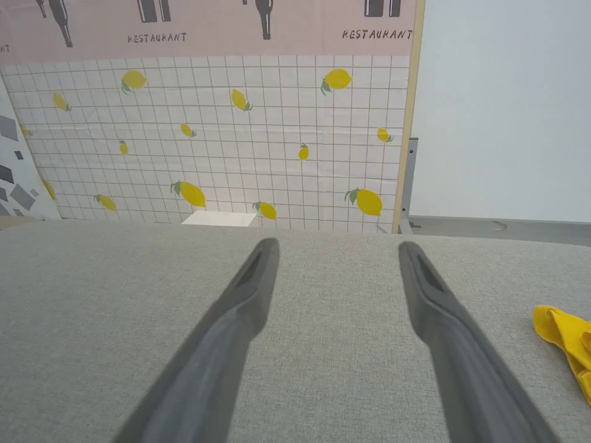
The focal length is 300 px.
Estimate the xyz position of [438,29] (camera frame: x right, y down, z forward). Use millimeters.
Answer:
(419, -566, 842)

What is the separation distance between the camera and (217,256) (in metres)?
0.416

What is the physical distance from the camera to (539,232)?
3.434 ft

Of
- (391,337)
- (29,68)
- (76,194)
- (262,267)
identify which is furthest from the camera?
(76,194)

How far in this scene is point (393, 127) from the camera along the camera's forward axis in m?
0.831

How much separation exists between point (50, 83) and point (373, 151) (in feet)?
3.347

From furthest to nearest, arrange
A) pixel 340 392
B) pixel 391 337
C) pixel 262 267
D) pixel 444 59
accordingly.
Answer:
pixel 444 59, pixel 391 337, pixel 340 392, pixel 262 267

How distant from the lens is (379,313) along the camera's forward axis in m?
0.299

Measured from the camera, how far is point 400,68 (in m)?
0.765

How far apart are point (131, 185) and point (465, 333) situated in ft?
3.990

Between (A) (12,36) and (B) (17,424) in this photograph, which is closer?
(B) (17,424)

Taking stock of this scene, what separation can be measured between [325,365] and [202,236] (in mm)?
298

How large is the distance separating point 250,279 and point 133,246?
42.7 cm

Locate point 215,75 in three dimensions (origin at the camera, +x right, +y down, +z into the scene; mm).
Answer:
(-221, -409, 877)

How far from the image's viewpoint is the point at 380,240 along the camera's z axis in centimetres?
44.1

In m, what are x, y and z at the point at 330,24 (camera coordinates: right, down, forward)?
(0.089, -0.500, 0.760)

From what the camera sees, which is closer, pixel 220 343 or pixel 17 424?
pixel 220 343

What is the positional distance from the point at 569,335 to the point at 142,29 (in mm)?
1099

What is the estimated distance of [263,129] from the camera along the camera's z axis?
917 millimetres

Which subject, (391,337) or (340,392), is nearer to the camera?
(340,392)

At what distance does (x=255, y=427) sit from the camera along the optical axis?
21.6 centimetres

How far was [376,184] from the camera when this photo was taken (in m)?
0.914

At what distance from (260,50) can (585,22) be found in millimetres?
919
